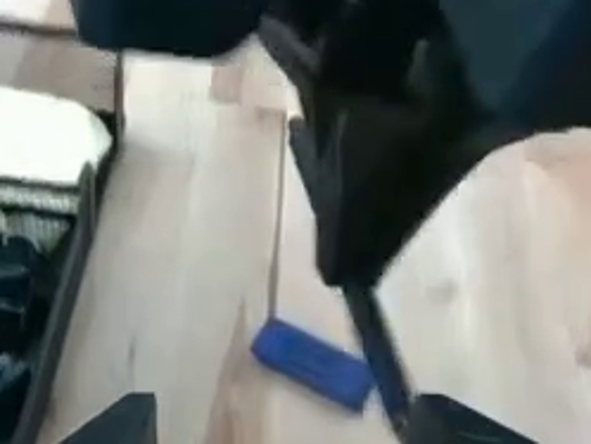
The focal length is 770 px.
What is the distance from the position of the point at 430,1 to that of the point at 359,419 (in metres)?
0.17

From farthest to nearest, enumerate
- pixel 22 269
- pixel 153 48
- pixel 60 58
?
pixel 60 58, pixel 22 269, pixel 153 48

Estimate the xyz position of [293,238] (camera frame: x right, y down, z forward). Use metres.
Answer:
(-0.002, 0.008, 0.346)

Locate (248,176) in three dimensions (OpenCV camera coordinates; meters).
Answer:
(-0.023, -0.021, 0.368)

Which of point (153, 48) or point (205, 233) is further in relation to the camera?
point (205, 233)

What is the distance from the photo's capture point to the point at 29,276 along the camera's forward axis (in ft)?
0.93

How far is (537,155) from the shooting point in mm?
423

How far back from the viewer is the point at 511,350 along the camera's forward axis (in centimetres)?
32.4

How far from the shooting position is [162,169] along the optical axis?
36.1cm

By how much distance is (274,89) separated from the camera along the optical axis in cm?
42.1

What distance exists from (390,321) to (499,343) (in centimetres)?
4.6

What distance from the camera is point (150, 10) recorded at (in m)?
0.16

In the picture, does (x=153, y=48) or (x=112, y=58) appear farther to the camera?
(x=112, y=58)

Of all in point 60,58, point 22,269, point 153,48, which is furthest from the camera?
point 60,58

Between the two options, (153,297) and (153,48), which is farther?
(153,297)

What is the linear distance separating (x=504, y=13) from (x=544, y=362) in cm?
21.9

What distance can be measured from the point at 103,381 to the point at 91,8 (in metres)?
0.16

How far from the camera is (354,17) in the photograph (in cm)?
17.7

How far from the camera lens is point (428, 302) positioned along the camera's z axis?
0.33 m

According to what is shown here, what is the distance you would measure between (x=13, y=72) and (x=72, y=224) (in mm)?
119

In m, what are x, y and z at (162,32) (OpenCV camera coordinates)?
(-0.027, -0.038, 0.159)

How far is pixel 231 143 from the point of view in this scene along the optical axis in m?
0.38

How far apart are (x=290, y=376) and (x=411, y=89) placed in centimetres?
14.1
